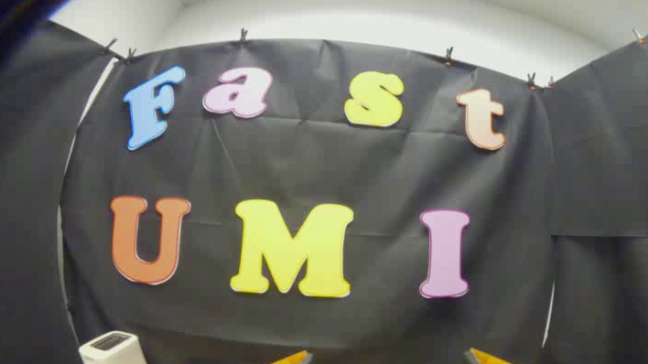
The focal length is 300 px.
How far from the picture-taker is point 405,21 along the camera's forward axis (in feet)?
3.490

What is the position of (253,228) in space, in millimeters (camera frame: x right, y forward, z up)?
(-215, 856, -148)

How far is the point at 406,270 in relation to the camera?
2.616 feet

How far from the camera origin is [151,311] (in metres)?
0.748

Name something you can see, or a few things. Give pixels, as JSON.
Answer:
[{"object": "white pop-up toaster", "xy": [113, 362]}]

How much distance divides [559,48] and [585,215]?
1.045 m

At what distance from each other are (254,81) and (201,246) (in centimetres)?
64.8

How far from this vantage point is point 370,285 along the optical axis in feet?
2.595

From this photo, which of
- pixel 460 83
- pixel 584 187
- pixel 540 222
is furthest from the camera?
pixel 460 83

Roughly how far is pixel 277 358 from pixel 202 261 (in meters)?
0.399

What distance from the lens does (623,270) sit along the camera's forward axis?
0.455 meters

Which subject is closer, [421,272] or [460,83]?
[421,272]

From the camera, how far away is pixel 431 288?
768mm

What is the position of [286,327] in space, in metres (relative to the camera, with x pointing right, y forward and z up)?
(-0.128, 0.751, -0.468)

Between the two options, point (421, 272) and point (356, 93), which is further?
point (356, 93)

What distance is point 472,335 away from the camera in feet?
2.345

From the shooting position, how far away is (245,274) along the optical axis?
81.1 cm

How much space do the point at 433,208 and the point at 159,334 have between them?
1.007 meters
